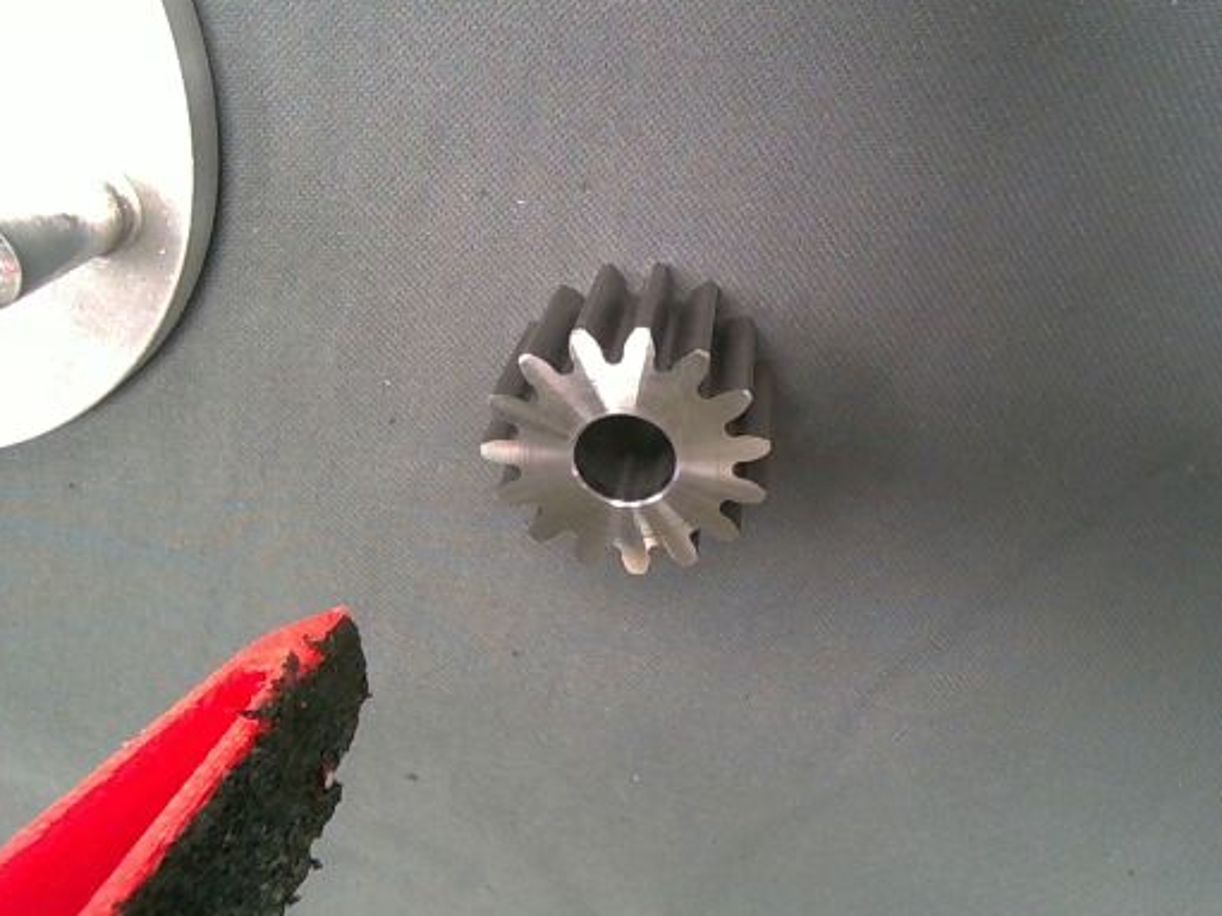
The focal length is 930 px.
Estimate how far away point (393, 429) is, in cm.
16.1
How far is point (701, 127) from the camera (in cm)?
13.5
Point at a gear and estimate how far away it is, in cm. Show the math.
Pixel: (630, 446)
Opposite edges: (606, 551), (663, 267)
Apparent size = √((663 − 606)² + (551 − 267)²) = 290 px
True size ≈ 4.5 cm
Depth = focal length × true size ÷ apparent size = 930 × 4.5 ÷ 290 = 14.4 cm
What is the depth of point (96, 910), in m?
0.060
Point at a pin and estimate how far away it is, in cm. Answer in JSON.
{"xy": [39, 249], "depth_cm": 11.8}
